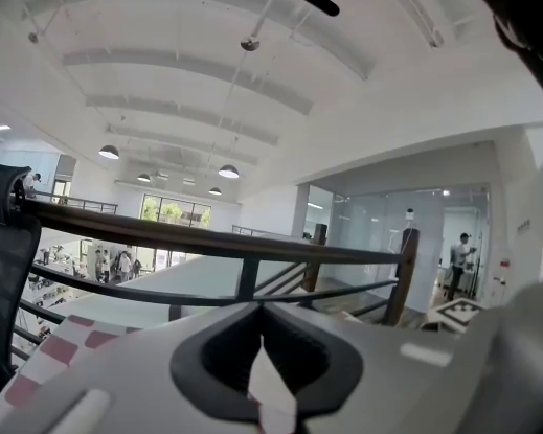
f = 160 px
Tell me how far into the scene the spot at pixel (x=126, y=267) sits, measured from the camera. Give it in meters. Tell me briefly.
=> The spot at pixel (x=126, y=267) sits 4.06 m from the camera.
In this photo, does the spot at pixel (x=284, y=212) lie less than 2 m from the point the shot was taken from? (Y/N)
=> N
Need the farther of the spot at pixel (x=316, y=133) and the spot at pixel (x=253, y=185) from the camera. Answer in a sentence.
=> Of the spot at pixel (x=316, y=133) and the spot at pixel (x=253, y=185), the more distant from the viewpoint is the spot at pixel (x=253, y=185).
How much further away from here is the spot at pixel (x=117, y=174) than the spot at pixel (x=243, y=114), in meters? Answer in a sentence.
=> Measured from the camera, the spot at pixel (x=117, y=174) sits behind the spot at pixel (x=243, y=114) by 0.83 m.
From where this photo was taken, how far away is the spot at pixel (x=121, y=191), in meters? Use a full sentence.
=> The camera's distance to the spot at pixel (x=121, y=191) comes out to 4.18 m.
